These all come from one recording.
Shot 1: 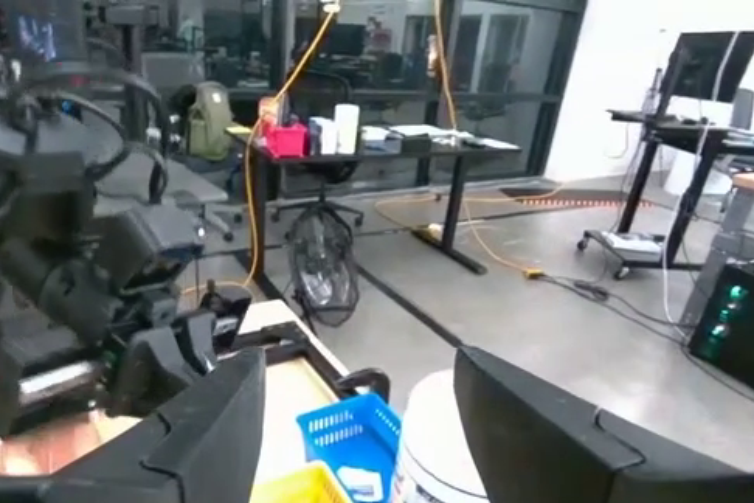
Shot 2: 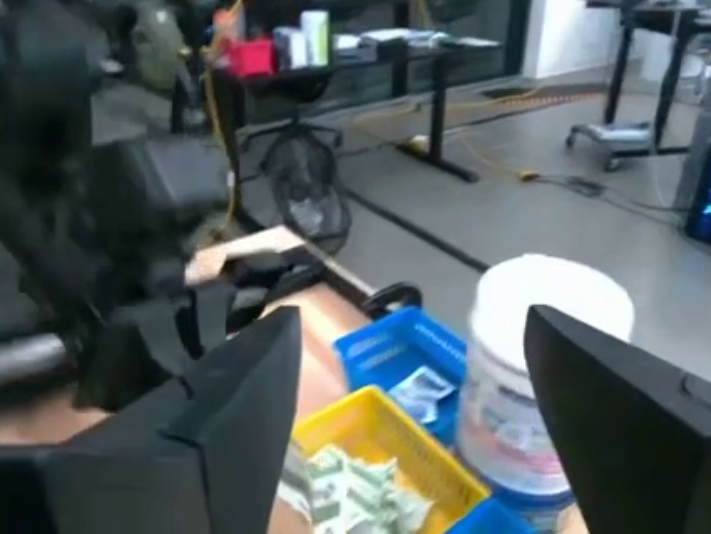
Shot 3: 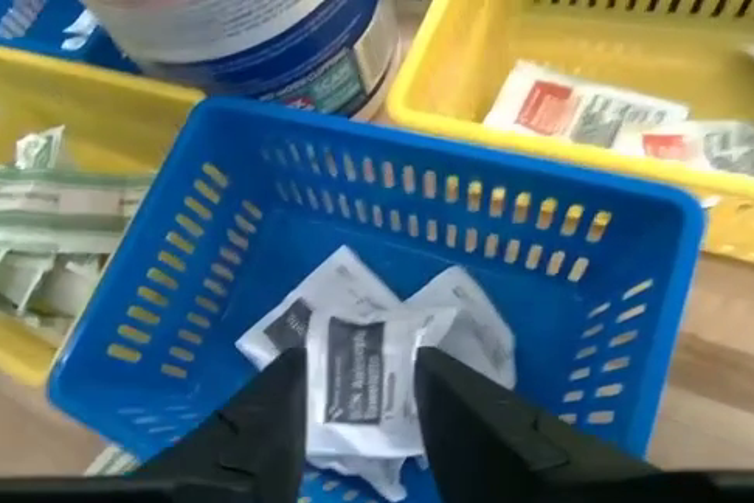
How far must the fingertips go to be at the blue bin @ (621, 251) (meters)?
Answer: 0.084m
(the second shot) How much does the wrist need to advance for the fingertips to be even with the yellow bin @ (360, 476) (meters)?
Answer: 0.253m
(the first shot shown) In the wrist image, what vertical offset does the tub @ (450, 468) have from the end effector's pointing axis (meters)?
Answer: down: 0.192m
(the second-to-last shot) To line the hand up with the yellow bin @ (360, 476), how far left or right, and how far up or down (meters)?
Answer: left: 0.019m and down: 0.292m
